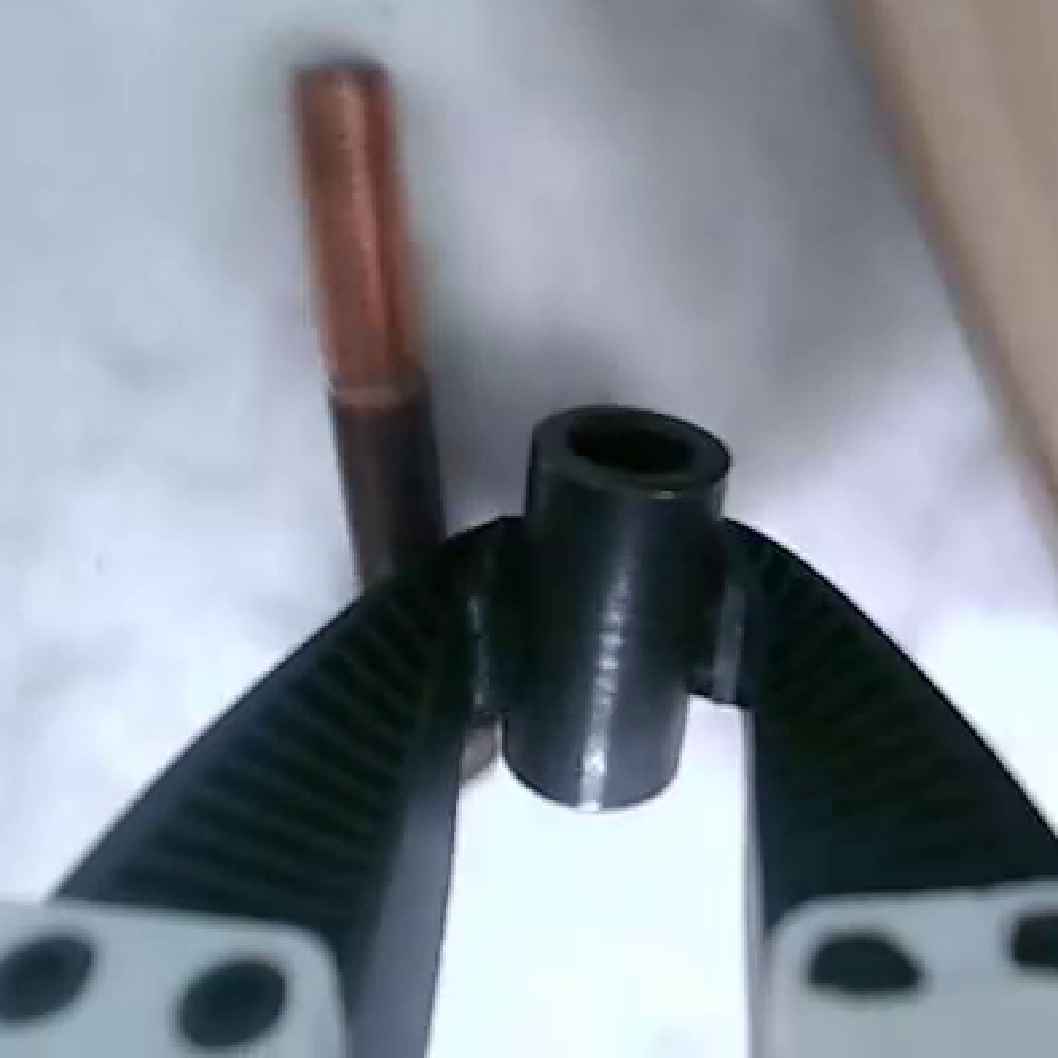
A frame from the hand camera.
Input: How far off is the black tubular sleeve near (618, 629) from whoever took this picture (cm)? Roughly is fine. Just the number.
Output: 11
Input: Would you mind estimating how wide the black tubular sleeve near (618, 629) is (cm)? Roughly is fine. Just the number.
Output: 2
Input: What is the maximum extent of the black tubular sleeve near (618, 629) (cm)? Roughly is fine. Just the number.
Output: 4
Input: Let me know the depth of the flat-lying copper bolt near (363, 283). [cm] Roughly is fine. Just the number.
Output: 11
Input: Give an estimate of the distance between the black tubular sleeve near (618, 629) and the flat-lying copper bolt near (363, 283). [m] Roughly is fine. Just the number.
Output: 0.04
